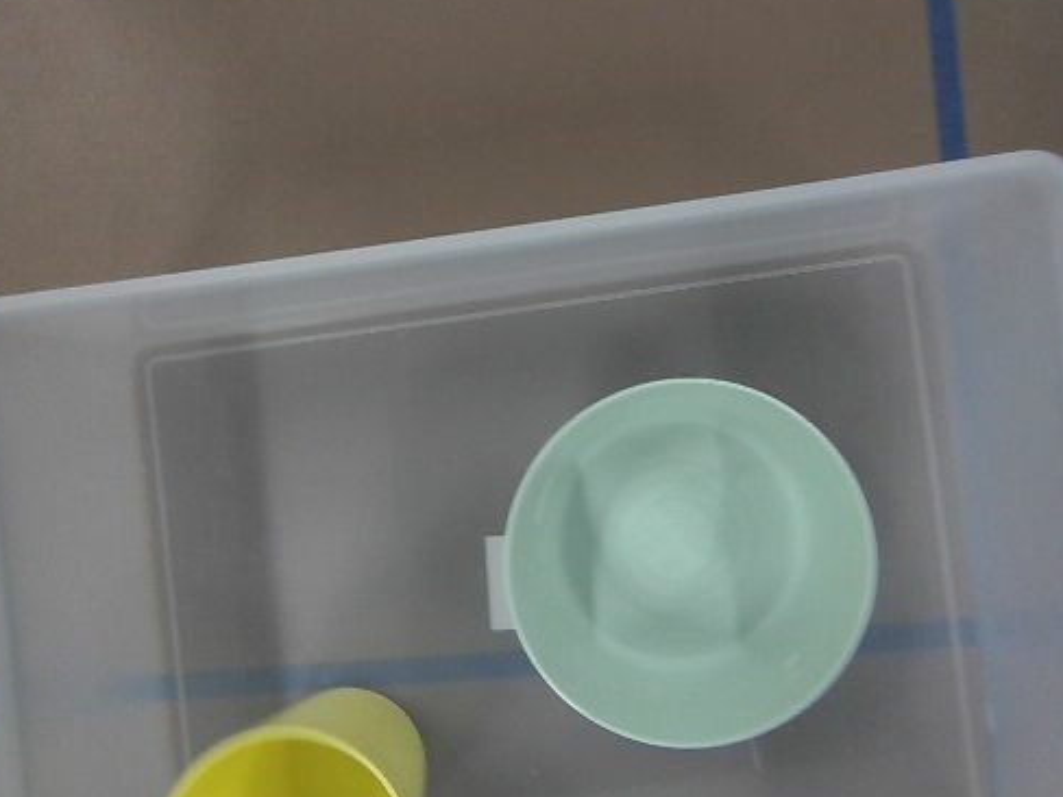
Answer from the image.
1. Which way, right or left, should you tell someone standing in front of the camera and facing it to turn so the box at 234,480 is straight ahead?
right
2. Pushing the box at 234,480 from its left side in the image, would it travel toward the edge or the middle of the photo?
the middle
